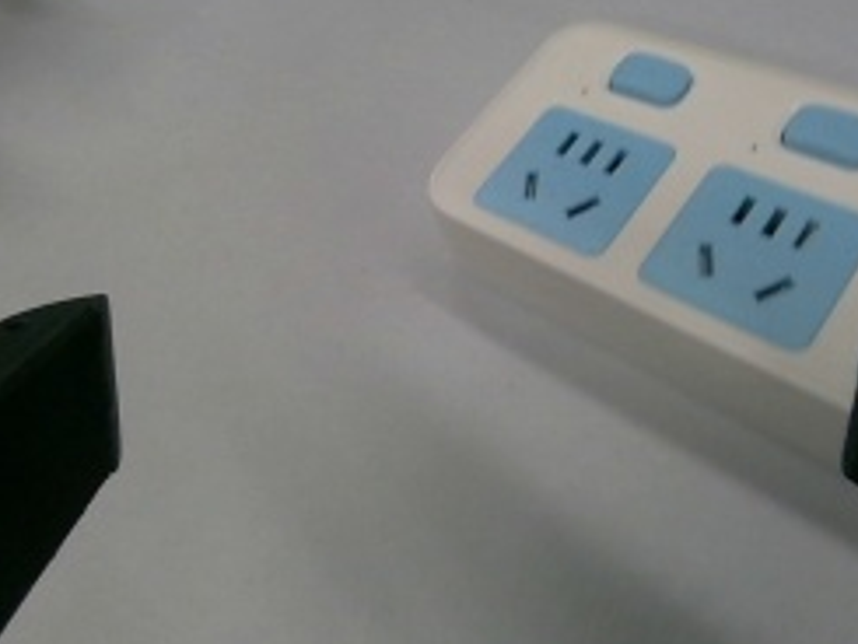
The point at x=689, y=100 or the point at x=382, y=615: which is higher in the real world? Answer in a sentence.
The point at x=689, y=100 is higher.
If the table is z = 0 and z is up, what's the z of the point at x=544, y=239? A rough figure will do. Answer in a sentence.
Its height is 3 cm.
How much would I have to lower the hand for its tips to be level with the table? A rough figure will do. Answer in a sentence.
The drop is 7 cm.
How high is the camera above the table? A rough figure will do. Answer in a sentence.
It's 17 cm up.
